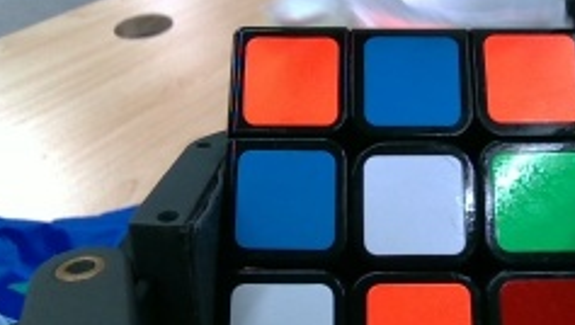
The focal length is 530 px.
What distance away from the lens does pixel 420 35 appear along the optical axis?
9.1 centimetres

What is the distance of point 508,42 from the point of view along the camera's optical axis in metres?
0.09

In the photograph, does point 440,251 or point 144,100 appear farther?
point 144,100

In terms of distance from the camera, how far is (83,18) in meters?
0.49

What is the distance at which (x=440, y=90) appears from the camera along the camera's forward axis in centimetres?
8.9

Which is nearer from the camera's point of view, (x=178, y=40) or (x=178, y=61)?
(x=178, y=61)

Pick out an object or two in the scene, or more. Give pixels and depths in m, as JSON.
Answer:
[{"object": "cube", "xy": [416, 214], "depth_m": 0.085}]

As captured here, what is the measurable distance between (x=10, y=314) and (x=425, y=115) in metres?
0.18

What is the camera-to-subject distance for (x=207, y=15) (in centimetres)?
47.7

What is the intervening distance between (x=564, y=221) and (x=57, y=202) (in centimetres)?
27.4

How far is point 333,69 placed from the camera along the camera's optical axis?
92 millimetres

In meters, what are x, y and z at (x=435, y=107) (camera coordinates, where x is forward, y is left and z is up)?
(0.088, -0.026, 0.009)

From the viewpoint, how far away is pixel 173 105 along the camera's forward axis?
36.4 centimetres

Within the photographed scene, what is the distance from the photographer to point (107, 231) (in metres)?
0.23

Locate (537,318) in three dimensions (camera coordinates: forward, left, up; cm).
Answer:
(7.7, -3.8, -2.4)

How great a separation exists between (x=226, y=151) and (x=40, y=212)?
23.3 centimetres

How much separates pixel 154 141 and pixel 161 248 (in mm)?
269
